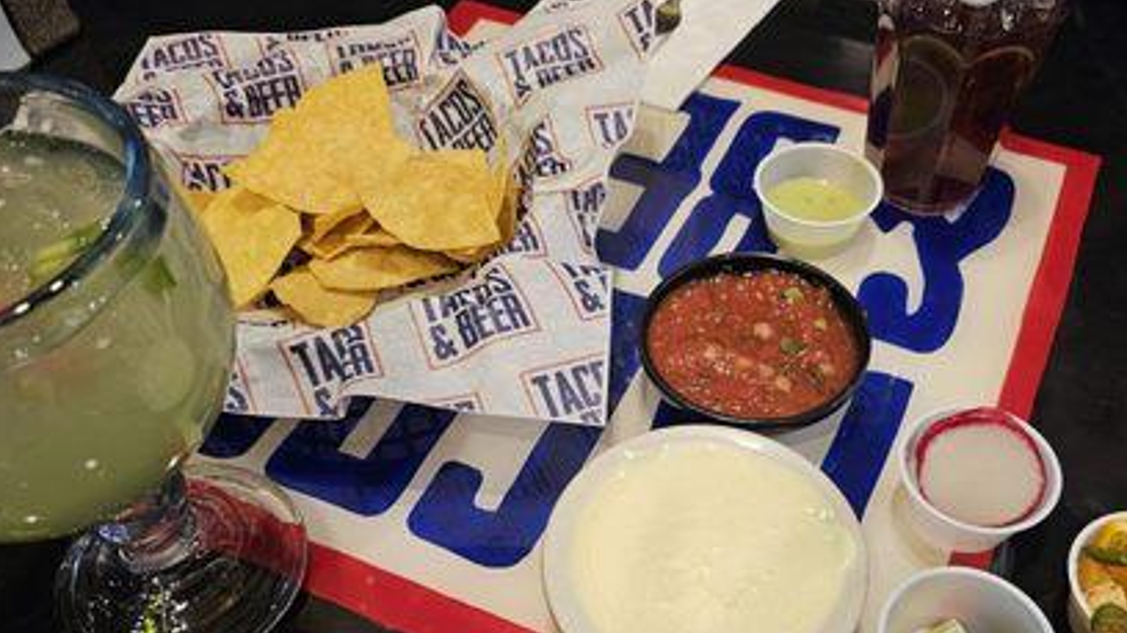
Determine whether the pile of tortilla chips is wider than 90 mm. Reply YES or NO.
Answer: YES.
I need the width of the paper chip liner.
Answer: Approx. 247 mm.
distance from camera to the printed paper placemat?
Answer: Approx. 594 mm.
